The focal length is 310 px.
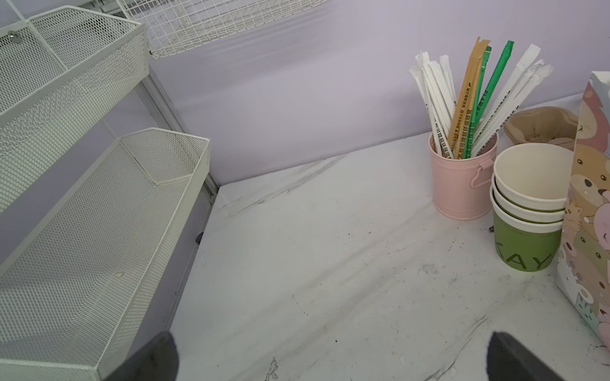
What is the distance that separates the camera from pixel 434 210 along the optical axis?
49.5cm

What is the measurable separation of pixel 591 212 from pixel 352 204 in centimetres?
36.2

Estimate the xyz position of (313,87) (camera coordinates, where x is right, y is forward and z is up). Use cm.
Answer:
(2.0, 63.1, 19.9)

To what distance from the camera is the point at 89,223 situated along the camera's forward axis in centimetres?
44.9

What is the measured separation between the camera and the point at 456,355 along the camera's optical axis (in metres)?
0.35

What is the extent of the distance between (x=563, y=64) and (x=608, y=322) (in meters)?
0.51

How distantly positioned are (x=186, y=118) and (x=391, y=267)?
521 millimetres

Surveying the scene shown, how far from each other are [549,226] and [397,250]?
206 millimetres

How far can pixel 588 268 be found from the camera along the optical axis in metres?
0.28

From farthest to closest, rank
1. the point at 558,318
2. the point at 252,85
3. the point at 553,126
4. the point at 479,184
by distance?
the point at 252,85 → the point at 553,126 → the point at 479,184 → the point at 558,318

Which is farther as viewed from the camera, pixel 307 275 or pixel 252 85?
pixel 252 85

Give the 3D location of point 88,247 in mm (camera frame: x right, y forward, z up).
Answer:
(-280, 442, -68)

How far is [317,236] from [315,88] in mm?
285

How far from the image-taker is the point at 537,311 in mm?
344

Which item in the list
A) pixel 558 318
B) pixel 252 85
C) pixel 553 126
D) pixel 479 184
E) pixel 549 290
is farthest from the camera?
pixel 252 85

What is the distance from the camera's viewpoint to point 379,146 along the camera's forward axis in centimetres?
66.3

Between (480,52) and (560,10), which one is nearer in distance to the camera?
(480,52)

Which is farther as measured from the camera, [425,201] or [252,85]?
[252,85]

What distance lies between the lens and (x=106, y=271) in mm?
456

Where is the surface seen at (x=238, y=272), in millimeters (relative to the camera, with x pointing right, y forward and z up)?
(-110, 552, -129)

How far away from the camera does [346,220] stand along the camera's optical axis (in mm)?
546

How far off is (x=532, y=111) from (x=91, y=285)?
71.8cm

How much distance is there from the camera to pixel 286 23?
561mm
